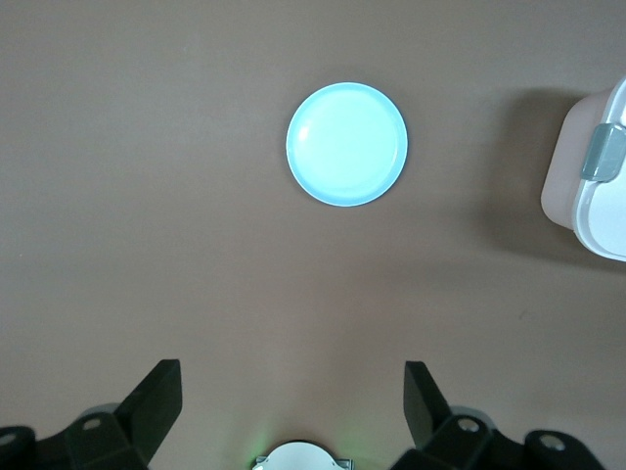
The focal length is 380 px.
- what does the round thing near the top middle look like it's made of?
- plastic, by the look of it
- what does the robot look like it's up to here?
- it seems to be getting ready to handle the items on the table, maybe moving the plate or the container.
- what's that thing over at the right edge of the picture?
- a container with a clip-on lid
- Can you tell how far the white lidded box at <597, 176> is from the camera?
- That's 43.8 centimeters.
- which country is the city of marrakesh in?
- marrakesh is in morocco.
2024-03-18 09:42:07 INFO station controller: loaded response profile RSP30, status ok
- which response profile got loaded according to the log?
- RSP30
